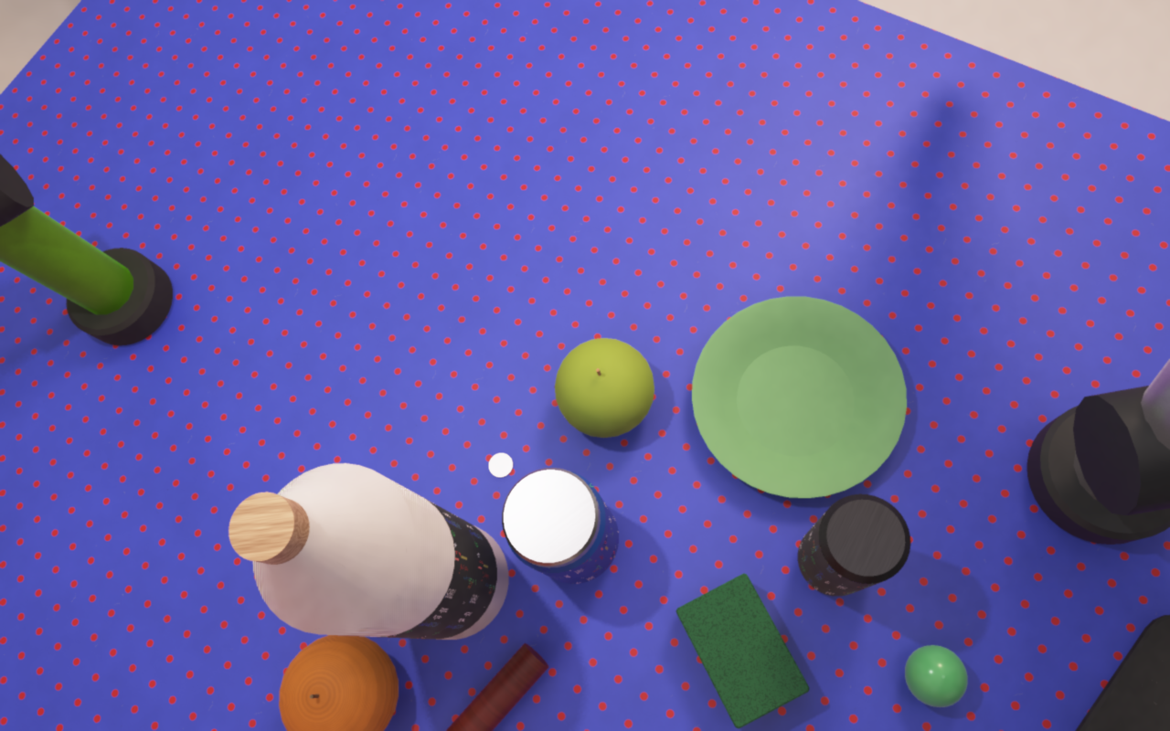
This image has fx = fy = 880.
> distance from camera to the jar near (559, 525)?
21.8 in
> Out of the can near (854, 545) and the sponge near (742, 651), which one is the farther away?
The sponge
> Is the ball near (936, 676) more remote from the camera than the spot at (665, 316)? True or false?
False
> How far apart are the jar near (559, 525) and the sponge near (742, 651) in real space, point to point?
6.3 in
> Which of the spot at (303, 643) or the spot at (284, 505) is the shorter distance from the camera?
The spot at (284, 505)
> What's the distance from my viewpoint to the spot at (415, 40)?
33.1 in
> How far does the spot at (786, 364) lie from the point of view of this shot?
27.2 in
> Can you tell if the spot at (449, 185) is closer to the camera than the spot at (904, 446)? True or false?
False
